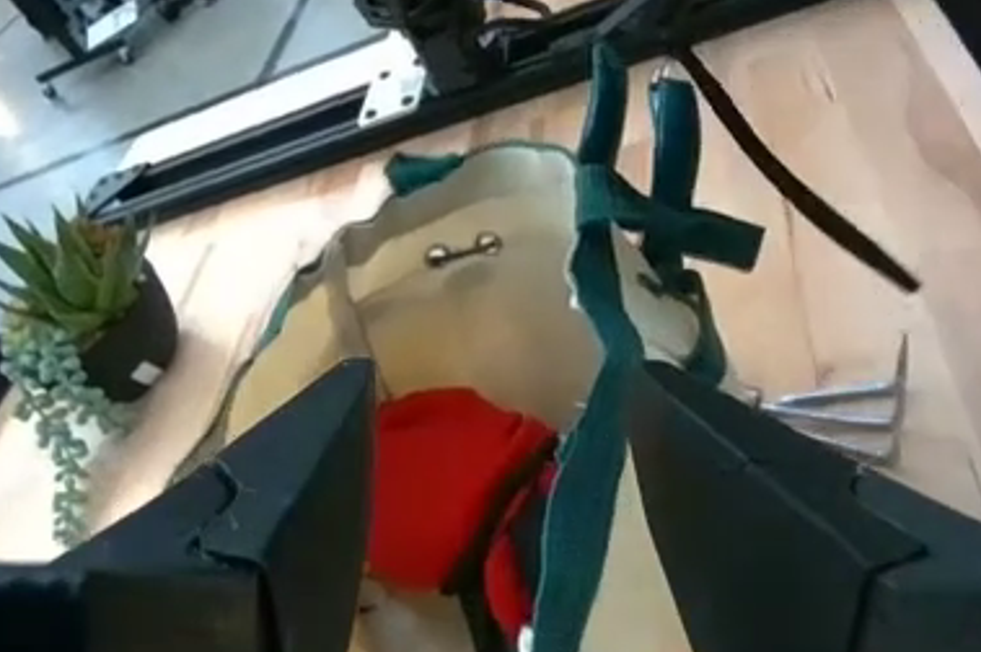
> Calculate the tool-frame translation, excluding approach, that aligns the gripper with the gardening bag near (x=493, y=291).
right: 1.2 cm / down: 6.2 cm
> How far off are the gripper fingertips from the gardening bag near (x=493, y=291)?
19.3 cm
